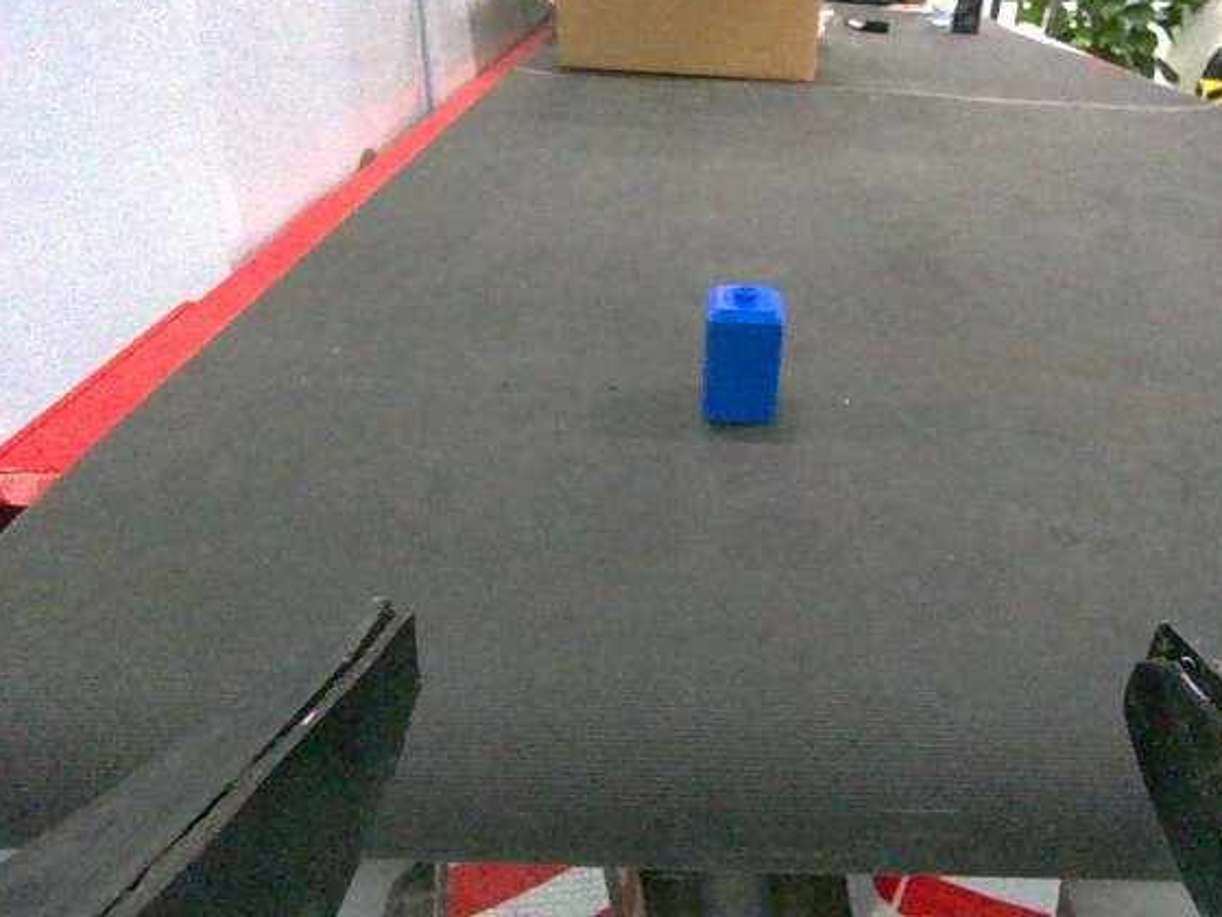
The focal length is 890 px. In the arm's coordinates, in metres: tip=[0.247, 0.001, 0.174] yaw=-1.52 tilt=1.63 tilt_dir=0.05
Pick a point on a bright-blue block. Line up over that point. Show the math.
Bright-blue block: pixel (738, 376)
Spot straight below the gripper: below the image
Offset right in the image ≈ 0.016 m
Offset up in the image ≈ 0.405 m
Image right, in the arm's axes = (cos(yaw), sin(yaw)) = (cos(-1.52), sin(-1.52)) = (0.051, -0.999)
Image up, in the arm's axes = (-sin(yaw), cos(yaw)) = (0.999, 0.051)
Move = offset right × image right + offset up × image up = 0.016 × (0.051, -0.999) + 0.405 × (0.999, 0.051) = (0.405, 0.005) m
New position = tip + move = (0.247, 0.001) + (0.405, 0.005) = (0.652, 0.006) m
Distance to move = √(0.405² + 0.005²) = 0.405 m
Lined up before moving (within 0.02 m)? 0.405 ≥ 0.02, so no
